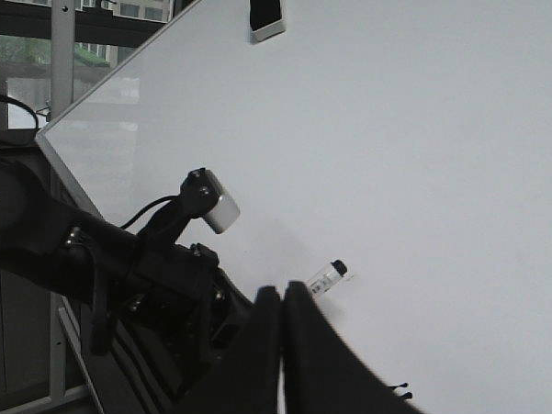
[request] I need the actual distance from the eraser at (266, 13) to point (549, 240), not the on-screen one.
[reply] 525 mm
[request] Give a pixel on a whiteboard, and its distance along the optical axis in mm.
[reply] (399, 124), 493 mm
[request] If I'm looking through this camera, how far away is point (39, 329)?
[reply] 1165 mm
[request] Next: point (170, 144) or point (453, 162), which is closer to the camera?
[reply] Point (453, 162)
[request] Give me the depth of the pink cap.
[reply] Not in view
